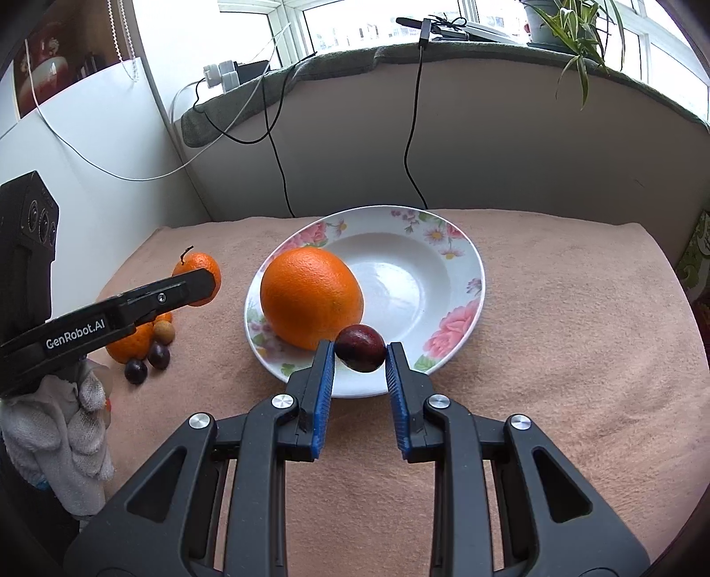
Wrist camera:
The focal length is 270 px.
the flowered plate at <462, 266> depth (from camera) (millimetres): 188
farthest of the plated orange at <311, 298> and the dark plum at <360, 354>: plated orange
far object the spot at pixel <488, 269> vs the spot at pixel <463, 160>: spot at pixel <463, 160>
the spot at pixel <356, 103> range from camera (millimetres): 339
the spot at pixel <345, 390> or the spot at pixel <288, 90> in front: spot at pixel <345, 390>
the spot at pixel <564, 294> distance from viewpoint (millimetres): 177
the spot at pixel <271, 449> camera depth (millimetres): 57
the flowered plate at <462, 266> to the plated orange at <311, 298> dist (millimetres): 110
